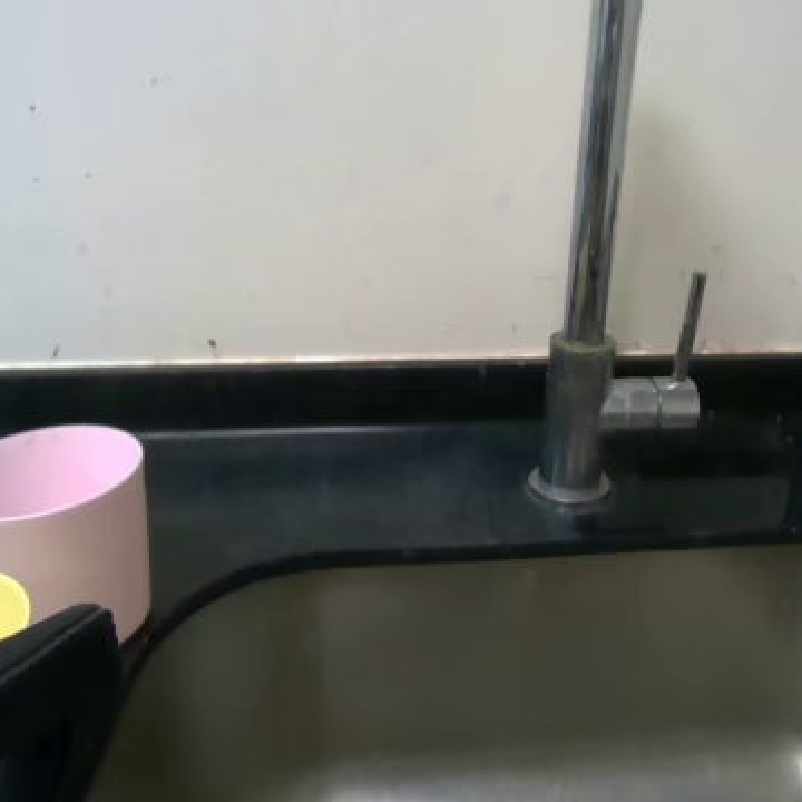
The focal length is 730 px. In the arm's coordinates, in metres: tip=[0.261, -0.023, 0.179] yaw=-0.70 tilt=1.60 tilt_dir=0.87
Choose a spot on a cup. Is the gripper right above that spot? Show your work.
Cup: pixel (81, 558)
Where the gripper would land: below the image
Offset right in the image ≈ -0.156 m
Offset up in the image ≈ 0.148 m
Image right, in the arm's axes = (cos(yaw), sin(yaw)) = (cos(-0.70), sin(-0.70)) = (0.765, -0.644)
Image up, in the arm's axes = (-sin(yaw), cos(yaw)) = (0.644, 0.765)
Move = offset right × image right + offset up × image up = -0.156 × (0.765, -0.644) + 0.148 × (0.644, 0.765) = (-0.024, 0.214) m
Goal = tip + move = (0.261, -0.023) + (-0.024, 0.214) = (0.237, 0.191) m
Length of the move = √((-0.024)² + 0.214²) = 0.215 m
Lined up (within 0.02 m)? 0.215 ≥ 0.02, so no
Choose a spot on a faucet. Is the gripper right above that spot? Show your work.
Faucet: pixel (591, 402)
Where the gripper would land: below the image
Offset right in the image ≈ 0.060 m
Offset up in the image ≈ 0.292 m
Image right, in the arm's axes = (cos(yaw), sin(yaw)) = (cos(-0.70), sin(-0.70)) = (0.765, -0.644)
Image up, in the arm's axes = (-sin(yaw), cos(yaw)) = (0.644, 0.765)
Move = offset right × image right + offset up × image up = 0.060 × (0.765, -0.644) + 0.292 × (0.644, 0.765) = (0.234, 0.185) m
Goal = tip + move = (0.261, -0.023) + (0.234, 0.185) = (0.495, 0.162) m
Length of the move = √(0.234² + 0.185²) = 0.298 m
Lined up (within 0.02 m)? 0.298 ≥ 0.02, so no
